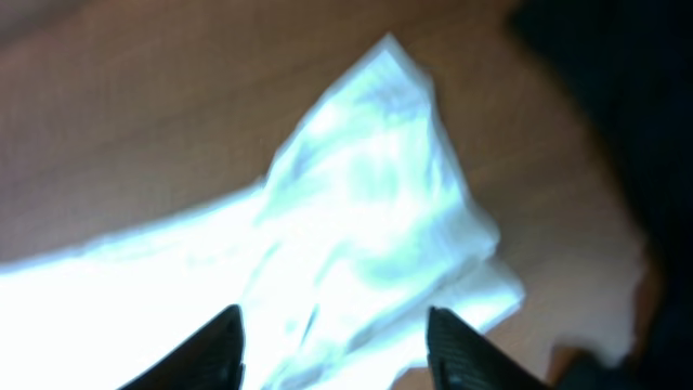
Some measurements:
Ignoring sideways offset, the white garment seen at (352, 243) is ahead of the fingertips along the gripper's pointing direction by 4 in.
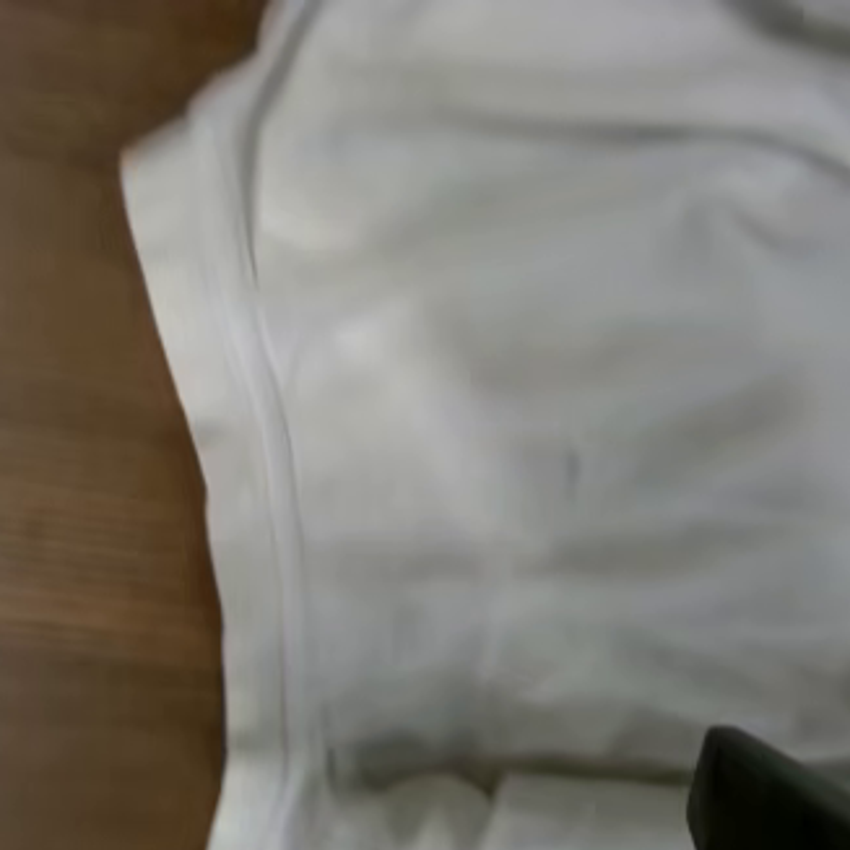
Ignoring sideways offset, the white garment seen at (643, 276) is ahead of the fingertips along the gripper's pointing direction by 5 in.
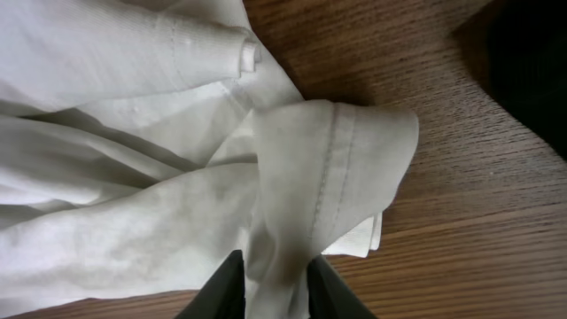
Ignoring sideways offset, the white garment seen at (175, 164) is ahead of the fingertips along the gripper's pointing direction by 2 in.
